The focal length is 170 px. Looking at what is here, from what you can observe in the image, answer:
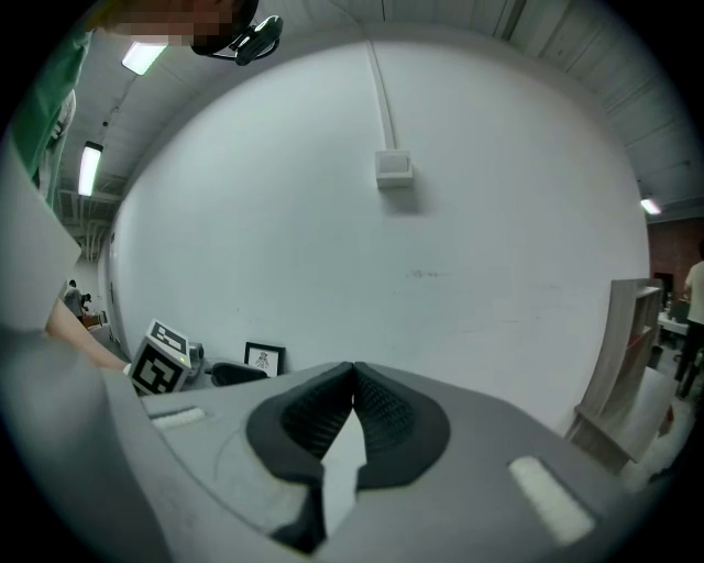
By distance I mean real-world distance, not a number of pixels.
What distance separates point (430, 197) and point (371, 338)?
15.47 inches

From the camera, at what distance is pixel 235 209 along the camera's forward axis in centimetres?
47.4

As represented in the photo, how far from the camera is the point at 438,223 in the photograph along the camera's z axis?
373mm

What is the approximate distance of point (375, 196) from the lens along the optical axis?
39.4cm

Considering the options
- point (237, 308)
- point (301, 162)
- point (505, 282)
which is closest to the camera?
point (505, 282)

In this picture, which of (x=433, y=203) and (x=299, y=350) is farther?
(x=299, y=350)

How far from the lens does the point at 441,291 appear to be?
15.02 inches

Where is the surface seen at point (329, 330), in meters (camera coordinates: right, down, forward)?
(-0.064, 0.134, 0.438)

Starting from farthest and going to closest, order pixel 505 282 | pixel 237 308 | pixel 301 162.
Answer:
1. pixel 237 308
2. pixel 301 162
3. pixel 505 282

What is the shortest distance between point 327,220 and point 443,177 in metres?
0.329

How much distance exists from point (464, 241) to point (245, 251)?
0.632 metres

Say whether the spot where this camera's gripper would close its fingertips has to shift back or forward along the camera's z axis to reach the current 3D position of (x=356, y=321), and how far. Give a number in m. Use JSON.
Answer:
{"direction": "forward", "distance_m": 0.317}

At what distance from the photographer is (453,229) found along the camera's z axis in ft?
1.202

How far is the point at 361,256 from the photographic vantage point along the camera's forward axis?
16.18 inches

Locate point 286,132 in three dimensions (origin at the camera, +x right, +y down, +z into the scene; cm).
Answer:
(-22.5, -50.2, 42.6)

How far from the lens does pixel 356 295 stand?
1.375 ft

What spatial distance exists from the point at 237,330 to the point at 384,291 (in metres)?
0.517

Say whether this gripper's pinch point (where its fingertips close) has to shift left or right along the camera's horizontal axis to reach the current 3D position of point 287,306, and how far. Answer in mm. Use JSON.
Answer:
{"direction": "left", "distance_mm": 182}

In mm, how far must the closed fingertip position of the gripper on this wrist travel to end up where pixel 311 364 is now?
415

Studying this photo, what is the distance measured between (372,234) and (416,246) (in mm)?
112

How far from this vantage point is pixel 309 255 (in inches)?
17.14

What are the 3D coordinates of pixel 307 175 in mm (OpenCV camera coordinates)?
(-132, -305, 423)

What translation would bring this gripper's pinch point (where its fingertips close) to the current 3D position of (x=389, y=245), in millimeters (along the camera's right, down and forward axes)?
(97, -140, 291)

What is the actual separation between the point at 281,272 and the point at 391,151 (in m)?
0.432

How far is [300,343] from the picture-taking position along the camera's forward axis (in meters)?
0.457

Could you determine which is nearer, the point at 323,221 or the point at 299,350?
the point at 323,221
